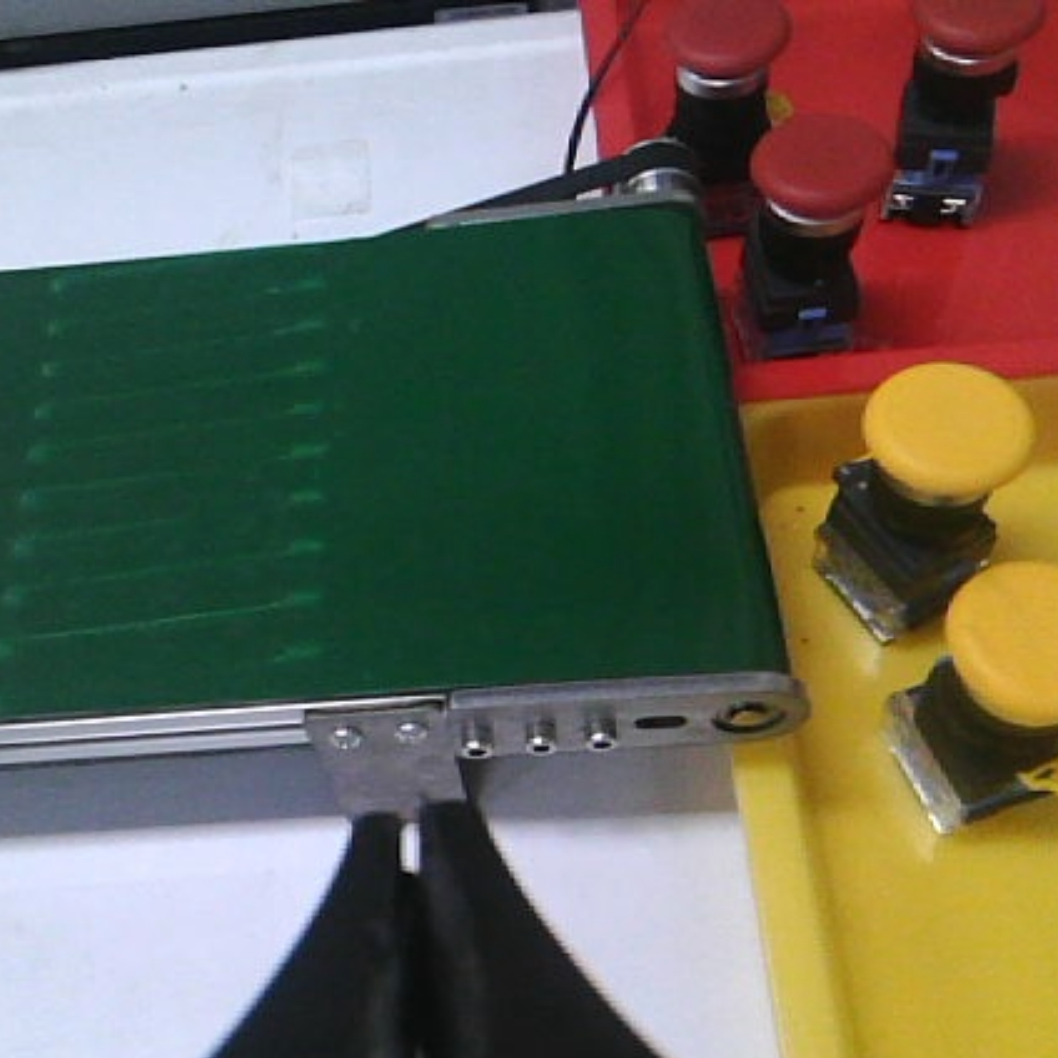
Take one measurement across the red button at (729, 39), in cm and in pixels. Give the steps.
Real span ≈ 3.4 cm
Edge pixels: (669, 39), (787, 39)
Apparent span = 787 - 669 = 118 px
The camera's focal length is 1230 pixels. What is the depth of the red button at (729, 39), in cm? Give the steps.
Distance from the camera = focal length × real span / apparent span = 1230 × 3.4 / 118 = 35.4 cm
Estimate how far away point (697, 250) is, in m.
0.343
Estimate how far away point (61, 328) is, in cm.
35.2
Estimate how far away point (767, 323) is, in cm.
37.4
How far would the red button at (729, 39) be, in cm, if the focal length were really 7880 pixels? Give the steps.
Distance from the camera = focal length × real span / apparent span = 7880 × 3.4 / 118 = 227.1 cm
